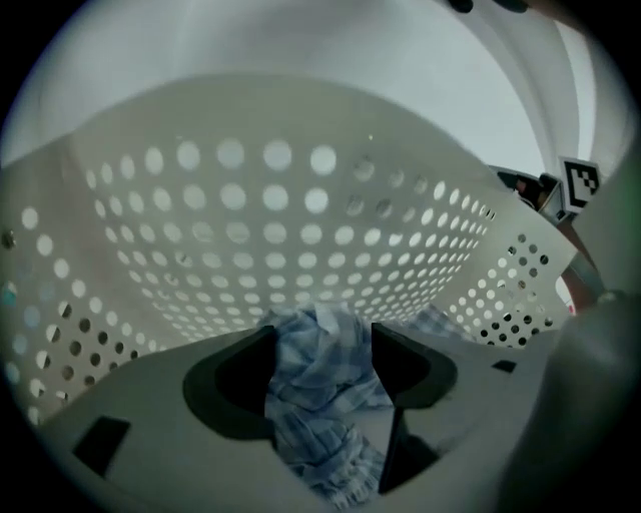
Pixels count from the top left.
Q: The spot at x=445, y=362 is how far from the camera in millimeters? Answer in JSON.
A: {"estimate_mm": 39}
